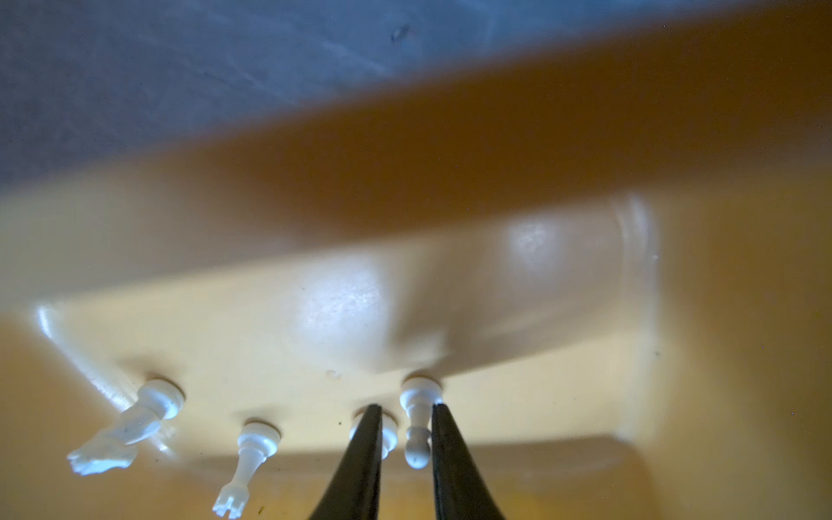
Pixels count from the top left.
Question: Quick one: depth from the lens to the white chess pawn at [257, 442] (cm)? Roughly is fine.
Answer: 13 cm

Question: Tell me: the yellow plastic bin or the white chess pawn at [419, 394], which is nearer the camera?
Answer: the yellow plastic bin

